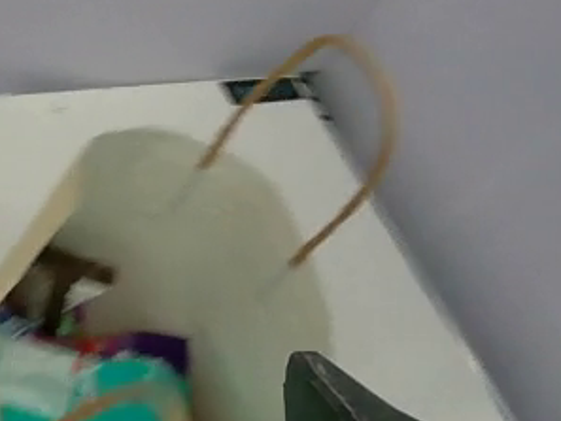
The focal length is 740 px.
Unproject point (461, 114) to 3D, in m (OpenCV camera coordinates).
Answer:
(0.184, -0.098, 0.830)

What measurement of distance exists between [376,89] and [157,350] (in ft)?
1.780

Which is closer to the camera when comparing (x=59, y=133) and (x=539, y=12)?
(x=59, y=133)

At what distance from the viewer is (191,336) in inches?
17.82

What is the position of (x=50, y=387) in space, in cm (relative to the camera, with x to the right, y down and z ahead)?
(-12.4, 9.6, 38.3)

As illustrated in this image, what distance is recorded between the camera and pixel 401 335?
766 mm

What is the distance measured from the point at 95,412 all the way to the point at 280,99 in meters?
0.559

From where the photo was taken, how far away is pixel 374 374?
718 mm

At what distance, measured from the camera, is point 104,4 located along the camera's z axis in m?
0.659

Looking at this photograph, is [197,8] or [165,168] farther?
[197,8]

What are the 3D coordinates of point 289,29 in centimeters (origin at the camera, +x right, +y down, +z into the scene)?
(0.7, -19.6, 84.2)

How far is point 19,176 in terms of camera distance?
2.079 ft

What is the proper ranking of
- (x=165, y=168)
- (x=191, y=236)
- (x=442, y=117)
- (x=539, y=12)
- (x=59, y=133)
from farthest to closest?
(x=442, y=117)
(x=539, y=12)
(x=59, y=133)
(x=191, y=236)
(x=165, y=168)

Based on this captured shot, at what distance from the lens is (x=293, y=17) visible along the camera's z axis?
2.704ft

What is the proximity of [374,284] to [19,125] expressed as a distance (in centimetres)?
38.9

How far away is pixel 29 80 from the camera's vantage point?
0.691m

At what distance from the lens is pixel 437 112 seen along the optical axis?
85.0 centimetres

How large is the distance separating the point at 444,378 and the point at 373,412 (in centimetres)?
68.7

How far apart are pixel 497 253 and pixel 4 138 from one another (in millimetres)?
513

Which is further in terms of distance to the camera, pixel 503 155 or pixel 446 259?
pixel 446 259

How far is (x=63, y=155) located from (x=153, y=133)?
0.335 metres

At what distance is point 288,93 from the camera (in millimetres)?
895

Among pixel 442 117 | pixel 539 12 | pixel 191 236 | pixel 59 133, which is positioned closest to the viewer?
pixel 191 236
